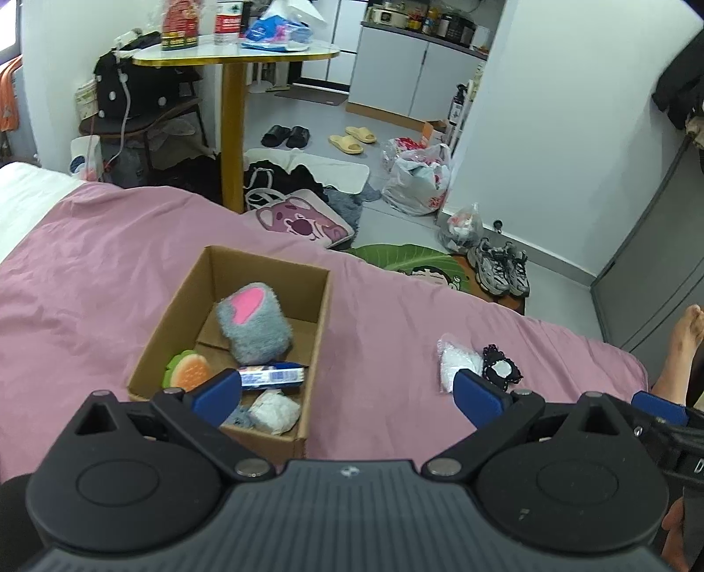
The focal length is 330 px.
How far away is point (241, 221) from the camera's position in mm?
511

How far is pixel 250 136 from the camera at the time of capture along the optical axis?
170.6 centimetres

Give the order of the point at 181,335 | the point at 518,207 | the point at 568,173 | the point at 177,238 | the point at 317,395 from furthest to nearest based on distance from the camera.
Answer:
the point at 518,207, the point at 568,173, the point at 177,238, the point at 317,395, the point at 181,335

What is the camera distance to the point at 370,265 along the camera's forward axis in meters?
0.49

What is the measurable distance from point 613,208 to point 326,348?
1.44 meters

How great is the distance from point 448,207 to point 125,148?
134.6 centimetres

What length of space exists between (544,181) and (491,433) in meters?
1.41

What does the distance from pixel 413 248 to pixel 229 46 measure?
961 millimetres

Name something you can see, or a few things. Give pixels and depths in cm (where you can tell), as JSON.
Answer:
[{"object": "cardboard box", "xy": [317, 335]}, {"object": "yellow-legged round table", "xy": [231, 132], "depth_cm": 83.5}]

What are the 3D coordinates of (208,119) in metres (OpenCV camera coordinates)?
(-0.644, -0.804, 1.256)

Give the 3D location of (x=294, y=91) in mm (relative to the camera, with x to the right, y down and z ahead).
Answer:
(-467, -1761, 2431)

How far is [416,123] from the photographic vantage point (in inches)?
84.54

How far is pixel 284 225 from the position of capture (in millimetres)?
1050

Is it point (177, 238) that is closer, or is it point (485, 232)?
point (177, 238)

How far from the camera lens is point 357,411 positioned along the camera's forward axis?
342 mm

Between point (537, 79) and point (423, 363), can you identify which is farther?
point (537, 79)

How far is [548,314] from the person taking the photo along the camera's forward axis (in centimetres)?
117.5

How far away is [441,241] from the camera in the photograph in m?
1.32
